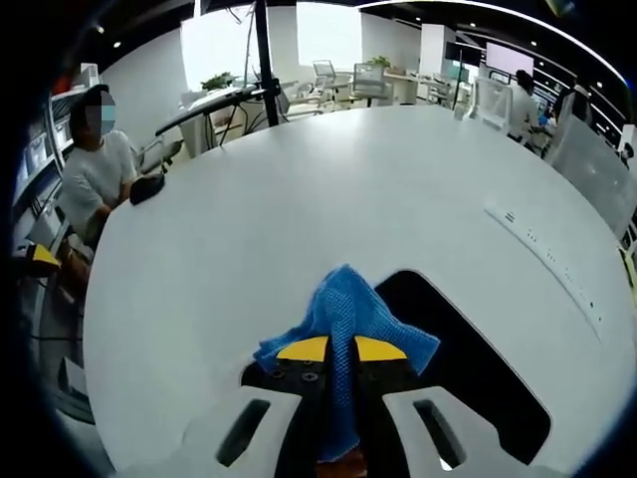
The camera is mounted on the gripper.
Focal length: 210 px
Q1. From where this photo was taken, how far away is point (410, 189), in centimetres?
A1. Relative to the camera, point (410, 189) sits at a depth of 25.3 centimetres.

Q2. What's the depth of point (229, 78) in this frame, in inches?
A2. Along the camera's viewing axis, point (229, 78) is 65.8 inches out.

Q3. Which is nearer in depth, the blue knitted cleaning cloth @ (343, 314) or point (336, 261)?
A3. Weighing the blue knitted cleaning cloth @ (343, 314) against point (336, 261) for camera distance, the nearer is the blue knitted cleaning cloth @ (343, 314).

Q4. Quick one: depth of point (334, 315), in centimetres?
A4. The z-distance from the camera to point (334, 315) is 11.7 centimetres.

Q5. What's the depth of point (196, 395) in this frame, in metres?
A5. The camera is separated from point (196, 395) by 0.105 metres.

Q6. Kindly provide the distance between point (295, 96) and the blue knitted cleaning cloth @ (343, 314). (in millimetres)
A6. The distance of point (295, 96) from the blue knitted cleaning cloth @ (343, 314) is about 4394 millimetres.

